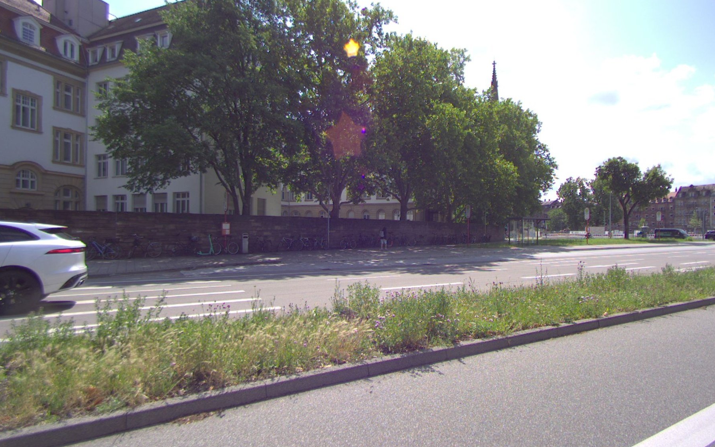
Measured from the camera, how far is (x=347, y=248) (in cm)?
2565

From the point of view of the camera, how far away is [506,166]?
33.8 metres

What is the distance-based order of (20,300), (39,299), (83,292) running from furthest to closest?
(83,292)
(39,299)
(20,300)

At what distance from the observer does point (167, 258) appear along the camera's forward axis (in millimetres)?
17952

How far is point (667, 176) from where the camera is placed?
51.1 metres

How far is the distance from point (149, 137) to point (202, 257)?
18.7 ft

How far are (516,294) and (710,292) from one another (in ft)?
16.0

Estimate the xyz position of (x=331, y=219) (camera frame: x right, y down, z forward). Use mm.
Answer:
(-1901, -294, 28772)

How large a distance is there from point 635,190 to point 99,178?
6242 centimetres

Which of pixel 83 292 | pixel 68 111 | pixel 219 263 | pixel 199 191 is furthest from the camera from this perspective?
pixel 68 111

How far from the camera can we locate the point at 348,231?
29906 millimetres

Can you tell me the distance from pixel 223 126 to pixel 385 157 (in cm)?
842

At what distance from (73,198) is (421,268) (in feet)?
114

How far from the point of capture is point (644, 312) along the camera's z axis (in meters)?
6.51

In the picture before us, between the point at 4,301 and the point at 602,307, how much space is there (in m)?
11.1

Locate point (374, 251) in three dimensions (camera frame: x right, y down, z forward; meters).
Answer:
(1.03, 1.63, 23.66)

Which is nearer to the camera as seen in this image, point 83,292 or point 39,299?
point 39,299

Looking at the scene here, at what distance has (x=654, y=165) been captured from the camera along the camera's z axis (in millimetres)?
51016

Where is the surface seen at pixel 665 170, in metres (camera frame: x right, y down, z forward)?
(40.78, -6.69, 51.44)

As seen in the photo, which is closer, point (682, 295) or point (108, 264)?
point (682, 295)

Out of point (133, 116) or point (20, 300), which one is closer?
point (20, 300)

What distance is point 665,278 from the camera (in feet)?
29.4

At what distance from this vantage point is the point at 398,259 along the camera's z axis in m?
21.2
